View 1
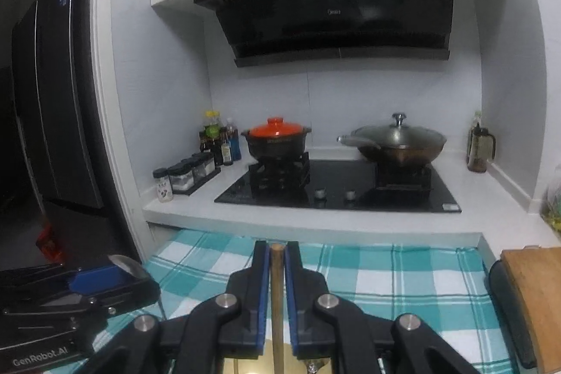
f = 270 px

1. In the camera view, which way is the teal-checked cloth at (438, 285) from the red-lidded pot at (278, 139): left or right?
Right.
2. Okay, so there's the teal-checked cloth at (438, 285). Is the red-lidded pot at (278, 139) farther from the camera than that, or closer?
Farther.
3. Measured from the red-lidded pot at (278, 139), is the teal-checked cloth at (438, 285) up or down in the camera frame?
Down.
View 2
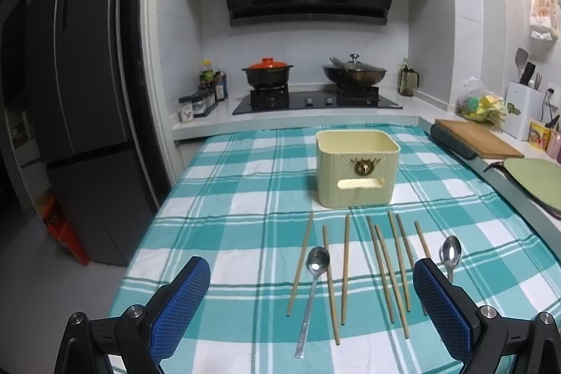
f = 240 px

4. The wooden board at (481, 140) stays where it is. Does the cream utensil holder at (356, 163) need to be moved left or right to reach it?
Right.
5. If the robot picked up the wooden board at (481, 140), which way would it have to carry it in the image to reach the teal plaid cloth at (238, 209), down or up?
Down.
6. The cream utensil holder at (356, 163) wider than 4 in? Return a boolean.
True
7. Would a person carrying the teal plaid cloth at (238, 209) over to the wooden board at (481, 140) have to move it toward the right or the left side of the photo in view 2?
Right.
